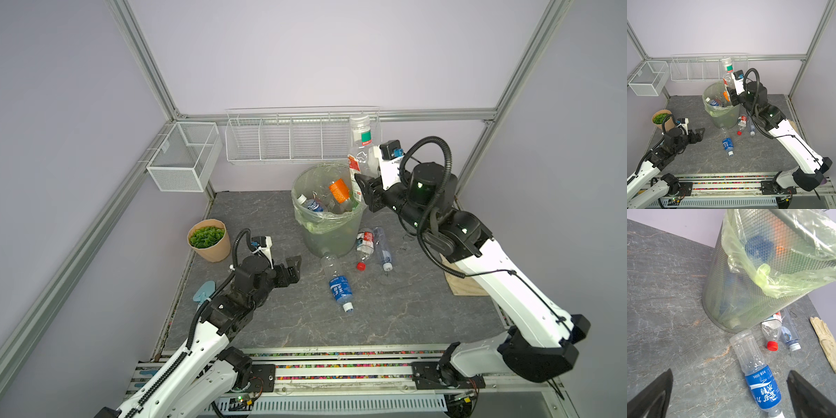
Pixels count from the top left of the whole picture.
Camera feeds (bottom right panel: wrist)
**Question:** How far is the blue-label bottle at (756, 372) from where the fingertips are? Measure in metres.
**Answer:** Around 0.213 metres.

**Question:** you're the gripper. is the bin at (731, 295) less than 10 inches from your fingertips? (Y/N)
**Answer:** Y.

